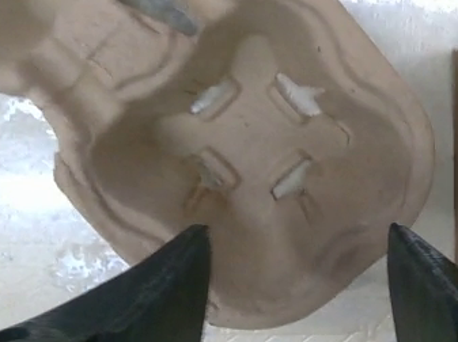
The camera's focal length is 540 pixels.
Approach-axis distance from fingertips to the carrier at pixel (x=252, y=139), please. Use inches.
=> 2.5 in
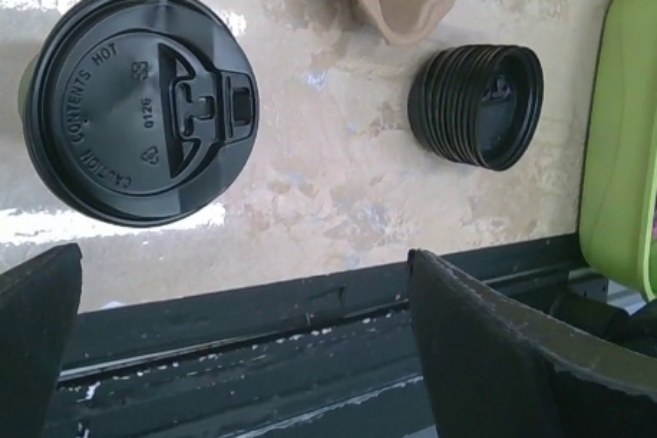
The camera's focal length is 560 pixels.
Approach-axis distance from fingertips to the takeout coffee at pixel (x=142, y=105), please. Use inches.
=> 2.7 in
